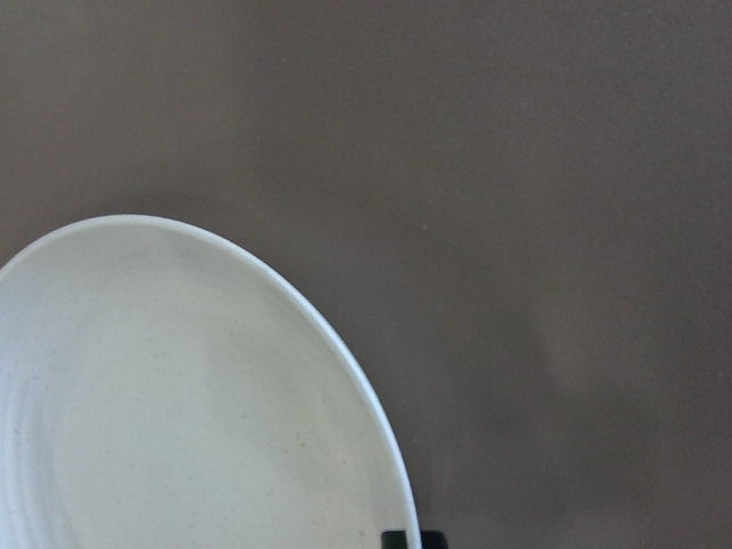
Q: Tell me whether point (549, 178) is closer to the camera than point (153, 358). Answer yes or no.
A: Yes.
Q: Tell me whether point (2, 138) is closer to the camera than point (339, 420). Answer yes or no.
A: No.
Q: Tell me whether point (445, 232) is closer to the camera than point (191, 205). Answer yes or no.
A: Yes.
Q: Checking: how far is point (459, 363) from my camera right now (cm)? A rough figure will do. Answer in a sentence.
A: The depth is 16 centimetres.
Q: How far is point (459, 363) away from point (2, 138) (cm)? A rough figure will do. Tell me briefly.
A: Around 21 centimetres.
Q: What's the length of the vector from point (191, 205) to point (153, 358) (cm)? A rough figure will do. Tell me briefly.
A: Approximately 6 centimetres.
